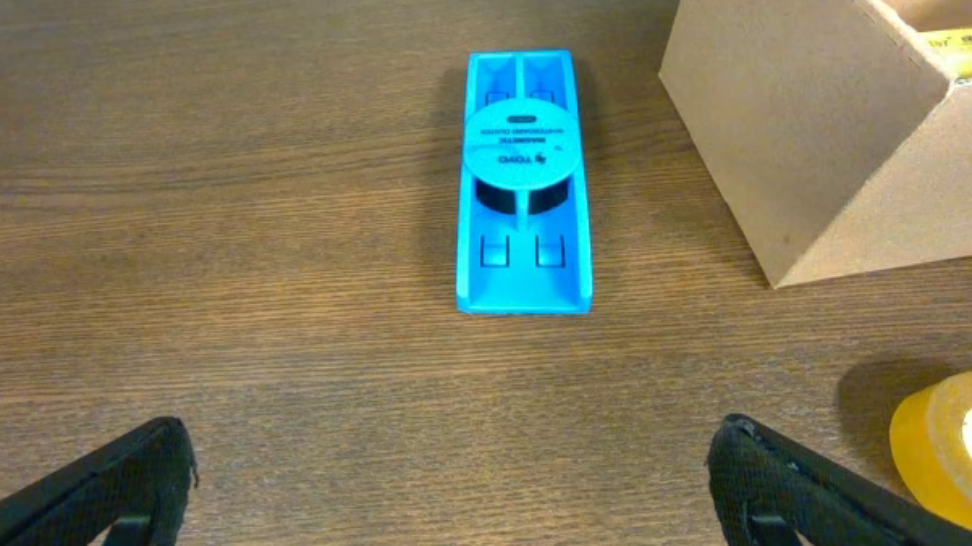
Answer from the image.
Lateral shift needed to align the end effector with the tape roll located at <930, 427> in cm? Right 14.8 cm.
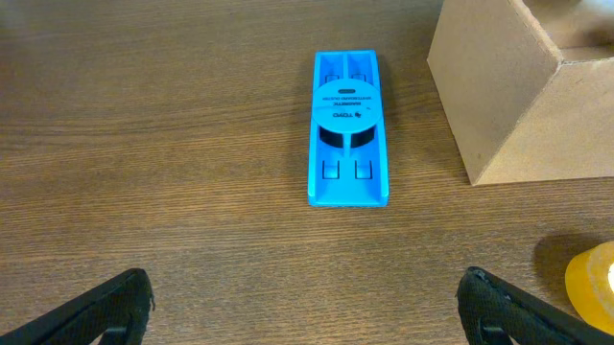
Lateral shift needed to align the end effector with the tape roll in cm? Right 14.8 cm.
